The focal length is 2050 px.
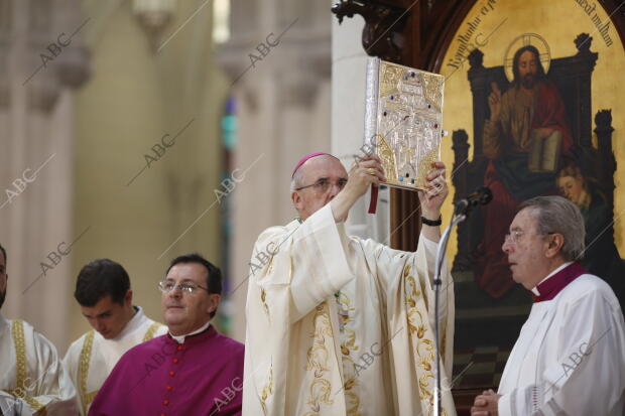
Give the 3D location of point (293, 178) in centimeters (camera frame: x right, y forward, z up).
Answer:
(-10, 1060, 15)

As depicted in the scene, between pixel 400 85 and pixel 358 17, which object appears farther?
pixel 358 17

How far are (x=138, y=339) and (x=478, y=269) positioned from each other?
319cm

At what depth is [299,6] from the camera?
92.2 ft

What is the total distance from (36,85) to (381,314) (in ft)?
57.5

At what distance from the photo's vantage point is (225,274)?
34469 mm

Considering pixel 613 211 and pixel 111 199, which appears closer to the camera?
pixel 613 211

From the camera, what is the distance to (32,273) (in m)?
26.7

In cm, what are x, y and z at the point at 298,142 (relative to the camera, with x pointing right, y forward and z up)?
(-19, 2803, 89)

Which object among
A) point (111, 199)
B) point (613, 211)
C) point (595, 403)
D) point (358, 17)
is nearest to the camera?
point (595, 403)

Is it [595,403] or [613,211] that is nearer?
[595,403]

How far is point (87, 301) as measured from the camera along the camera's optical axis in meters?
13.7

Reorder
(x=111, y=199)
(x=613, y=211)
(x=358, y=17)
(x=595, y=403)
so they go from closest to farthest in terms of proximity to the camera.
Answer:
1. (x=595, y=403)
2. (x=613, y=211)
3. (x=358, y=17)
4. (x=111, y=199)

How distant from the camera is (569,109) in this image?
11070mm

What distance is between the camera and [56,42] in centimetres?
2761

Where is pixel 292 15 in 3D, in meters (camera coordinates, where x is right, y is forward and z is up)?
(-0.27, 28.28, 2.65)

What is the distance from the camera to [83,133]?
30.8 metres

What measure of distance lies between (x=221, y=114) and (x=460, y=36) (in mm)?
23117

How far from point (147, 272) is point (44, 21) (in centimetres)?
595

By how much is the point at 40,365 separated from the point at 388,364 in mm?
3039

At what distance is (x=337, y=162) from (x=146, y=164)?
73.9 feet

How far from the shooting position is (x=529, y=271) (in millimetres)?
9727

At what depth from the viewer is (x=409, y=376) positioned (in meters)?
10.1
